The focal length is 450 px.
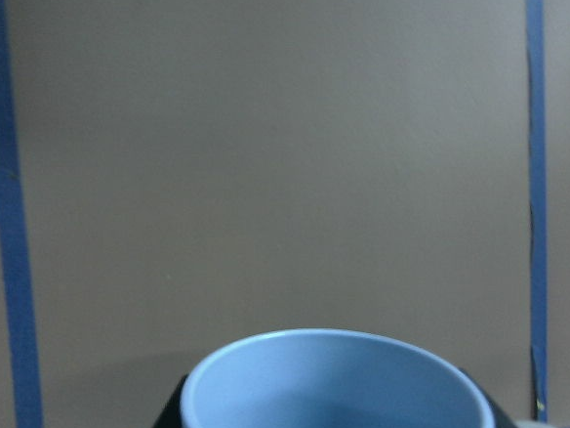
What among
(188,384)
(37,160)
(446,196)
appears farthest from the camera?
(446,196)

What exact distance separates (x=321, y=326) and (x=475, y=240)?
86 millimetres

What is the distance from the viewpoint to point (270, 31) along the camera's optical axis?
191mm

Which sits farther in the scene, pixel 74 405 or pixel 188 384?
pixel 74 405

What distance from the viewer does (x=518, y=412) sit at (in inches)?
8.92

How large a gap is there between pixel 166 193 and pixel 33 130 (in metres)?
0.055

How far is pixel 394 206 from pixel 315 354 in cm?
8.8

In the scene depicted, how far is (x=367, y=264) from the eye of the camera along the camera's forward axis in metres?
0.204

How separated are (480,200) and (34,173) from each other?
0.196 metres

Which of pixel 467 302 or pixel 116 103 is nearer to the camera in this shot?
pixel 116 103

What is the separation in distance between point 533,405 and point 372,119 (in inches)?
6.63

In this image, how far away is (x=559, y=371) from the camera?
231mm

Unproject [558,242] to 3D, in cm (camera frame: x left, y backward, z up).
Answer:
(-13.9, -22.7, -1.5)

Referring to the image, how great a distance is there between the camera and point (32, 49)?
0.570 ft

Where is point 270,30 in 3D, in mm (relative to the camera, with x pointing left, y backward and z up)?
(6, -191, 77)

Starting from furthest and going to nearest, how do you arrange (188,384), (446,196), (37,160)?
(446,196), (37,160), (188,384)

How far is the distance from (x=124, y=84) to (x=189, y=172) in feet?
0.140

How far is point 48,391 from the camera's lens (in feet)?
0.589

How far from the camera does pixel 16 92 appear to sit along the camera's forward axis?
0.174 metres

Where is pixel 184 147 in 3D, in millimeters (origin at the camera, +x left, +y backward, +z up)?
(41, -187, 28)

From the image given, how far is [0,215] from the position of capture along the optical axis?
174 mm

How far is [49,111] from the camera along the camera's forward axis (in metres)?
0.176

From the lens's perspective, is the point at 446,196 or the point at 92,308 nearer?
the point at 92,308
